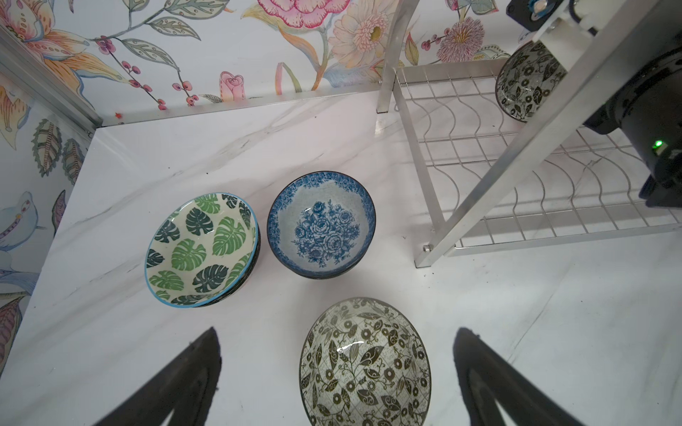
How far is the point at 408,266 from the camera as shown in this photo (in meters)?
0.306

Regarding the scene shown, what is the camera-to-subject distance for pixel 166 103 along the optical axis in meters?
0.452

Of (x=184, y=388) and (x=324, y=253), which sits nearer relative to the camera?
(x=184, y=388)

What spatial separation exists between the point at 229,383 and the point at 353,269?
0.582ft

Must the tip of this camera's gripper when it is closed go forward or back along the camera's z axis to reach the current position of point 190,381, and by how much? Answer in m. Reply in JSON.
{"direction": "back", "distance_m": 0.018}

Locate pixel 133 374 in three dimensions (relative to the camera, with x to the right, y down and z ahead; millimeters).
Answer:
(-224, 171, 261)

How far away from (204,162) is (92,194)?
166 millimetres

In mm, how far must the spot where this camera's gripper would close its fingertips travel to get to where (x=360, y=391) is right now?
181

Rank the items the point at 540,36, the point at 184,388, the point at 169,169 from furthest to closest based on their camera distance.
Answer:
the point at 169,169 > the point at 540,36 > the point at 184,388

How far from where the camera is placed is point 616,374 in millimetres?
255

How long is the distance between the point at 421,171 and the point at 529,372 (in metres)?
0.235

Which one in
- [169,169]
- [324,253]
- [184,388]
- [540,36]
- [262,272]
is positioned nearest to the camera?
[184,388]

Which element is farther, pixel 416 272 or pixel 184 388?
pixel 416 272

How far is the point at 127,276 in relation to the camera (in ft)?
1.009

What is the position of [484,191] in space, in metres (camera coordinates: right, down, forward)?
(0.098, -0.010, 0.160)

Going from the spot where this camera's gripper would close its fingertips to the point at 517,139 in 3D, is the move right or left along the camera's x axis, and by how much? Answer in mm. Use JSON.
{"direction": "right", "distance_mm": 97}

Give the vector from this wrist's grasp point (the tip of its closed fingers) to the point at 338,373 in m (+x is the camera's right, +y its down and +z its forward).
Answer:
(0.000, 0.104, 0.141)

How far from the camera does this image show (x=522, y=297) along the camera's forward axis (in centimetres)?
28.8

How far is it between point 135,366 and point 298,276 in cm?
19.7

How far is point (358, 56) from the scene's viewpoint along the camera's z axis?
0.442 metres

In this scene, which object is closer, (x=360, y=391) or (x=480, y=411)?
(x=480, y=411)

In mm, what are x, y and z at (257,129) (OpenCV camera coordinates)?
(-138, -126, 411)

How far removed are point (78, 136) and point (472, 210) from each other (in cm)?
64.9

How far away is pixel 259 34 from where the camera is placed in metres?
0.390

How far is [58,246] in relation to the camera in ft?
1.067

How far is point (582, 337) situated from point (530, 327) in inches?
2.16

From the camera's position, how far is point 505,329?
274 mm
